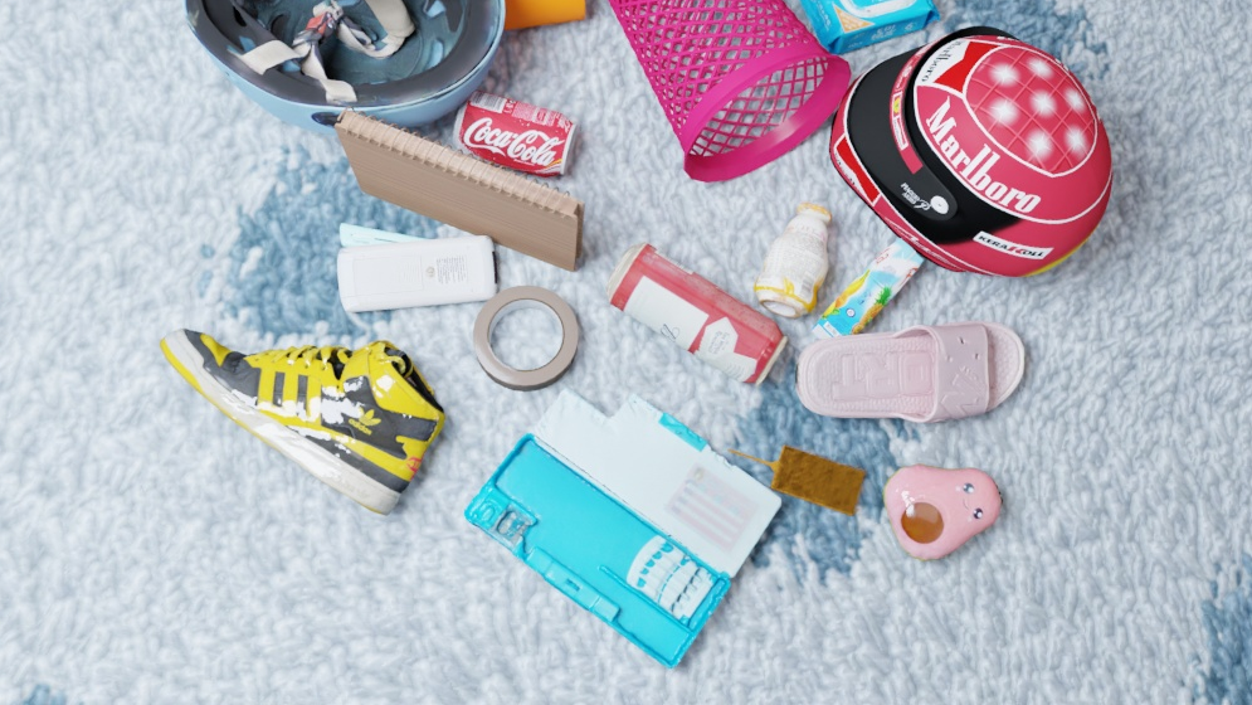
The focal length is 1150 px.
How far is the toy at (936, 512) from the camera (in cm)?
108.0
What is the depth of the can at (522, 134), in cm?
109.5
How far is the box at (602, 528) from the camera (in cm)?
102.9
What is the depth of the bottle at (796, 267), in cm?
111.7
